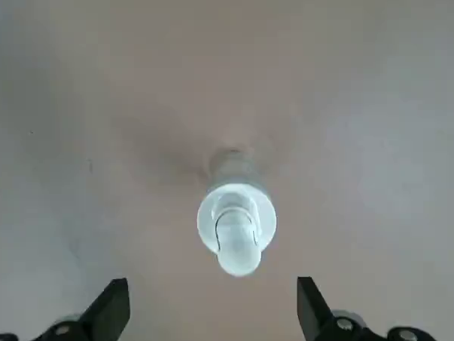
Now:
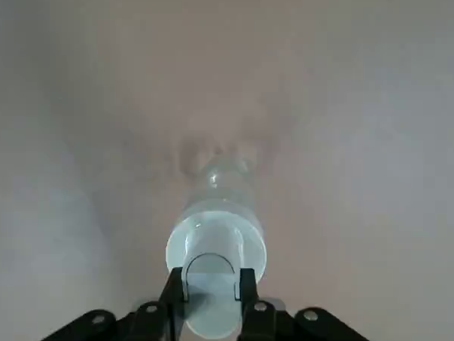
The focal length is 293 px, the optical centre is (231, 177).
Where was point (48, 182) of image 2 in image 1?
[13, 207]
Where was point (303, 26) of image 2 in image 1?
[246, 54]
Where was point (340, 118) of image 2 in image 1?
[289, 141]
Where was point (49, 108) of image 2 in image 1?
[12, 138]
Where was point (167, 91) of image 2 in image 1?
[121, 120]
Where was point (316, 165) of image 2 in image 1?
[268, 187]
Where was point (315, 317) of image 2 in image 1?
on the gripper
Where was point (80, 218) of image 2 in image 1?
[44, 241]
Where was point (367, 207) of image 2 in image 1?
[322, 227]
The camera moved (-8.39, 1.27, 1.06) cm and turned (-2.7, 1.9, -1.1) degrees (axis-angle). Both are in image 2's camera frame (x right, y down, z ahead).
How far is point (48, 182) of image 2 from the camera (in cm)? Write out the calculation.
In image 1: (13, 207)
Lens distortion: small
Without the rotation = (13, 207) rotated by (2.7, -1.9, 1.1) degrees = (-2, 189)
Disparity in x = -2 - 48 = -50 px
Pixels from centre = -2 - 231 = -233 px
Depth = (focal length × move right - pixels from centre × move ahead) / disparity = (293 × (-8.39) - (-233) × 1.06) / (-50) = (-2458.27 - (-246.98)) / (-50) = -2211.29 / (-50) = 44.2 cm
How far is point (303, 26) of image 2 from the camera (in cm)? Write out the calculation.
In image 1: (246, 54)
Lens distortion: small
Without the rotation = (246, 54) rotated by (2.7, -1.9, 1.1) degrees = (239, 38)
Disparity in x = 239 - 303 = -64 px
Pixels from centre = 239 - 231 = 8 px
Depth = (focal length × move right - pixels from centre × move ahead) / disparity = (293 × (-8.39) - 8 × 1.06) / (-64) = (-2458.27 - 8.48) / (-64) = -2466.75 / (-64) = 38.5 cm
